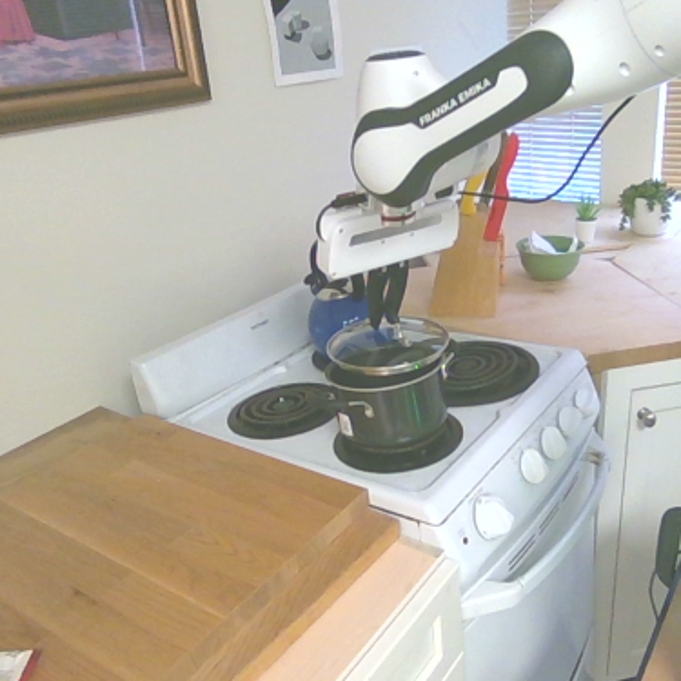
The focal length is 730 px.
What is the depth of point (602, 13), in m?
0.585
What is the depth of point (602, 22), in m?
0.586
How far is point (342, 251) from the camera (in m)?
0.876
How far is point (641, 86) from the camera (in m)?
0.617
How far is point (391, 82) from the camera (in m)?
0.790
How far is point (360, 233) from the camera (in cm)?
88.2
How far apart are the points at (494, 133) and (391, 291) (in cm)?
34.8
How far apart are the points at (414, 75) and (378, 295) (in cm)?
28.6
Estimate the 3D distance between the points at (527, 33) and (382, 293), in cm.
41.1
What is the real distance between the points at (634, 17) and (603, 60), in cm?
3.9
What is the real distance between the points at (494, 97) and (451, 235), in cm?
33.9
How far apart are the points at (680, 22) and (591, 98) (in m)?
0.092
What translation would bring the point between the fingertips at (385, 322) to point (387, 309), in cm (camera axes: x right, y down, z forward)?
0.3, -1.6, -2.4
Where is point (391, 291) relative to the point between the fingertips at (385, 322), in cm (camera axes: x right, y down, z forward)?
0.7, -4.0, -2.9
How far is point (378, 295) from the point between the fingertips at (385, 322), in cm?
5.4
